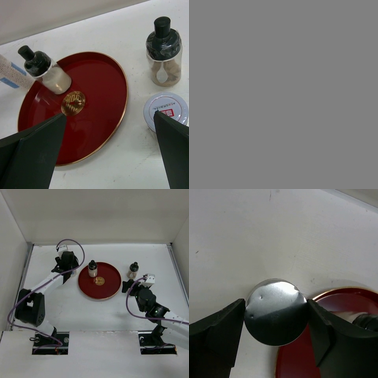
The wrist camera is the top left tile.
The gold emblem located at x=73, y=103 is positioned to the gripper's left.
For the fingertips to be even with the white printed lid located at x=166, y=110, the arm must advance 4 cm.
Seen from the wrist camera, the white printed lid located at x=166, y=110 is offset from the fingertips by 8 cm to the right.
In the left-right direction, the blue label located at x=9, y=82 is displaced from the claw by 28 cm to the left.
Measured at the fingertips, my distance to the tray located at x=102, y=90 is 24 cm.
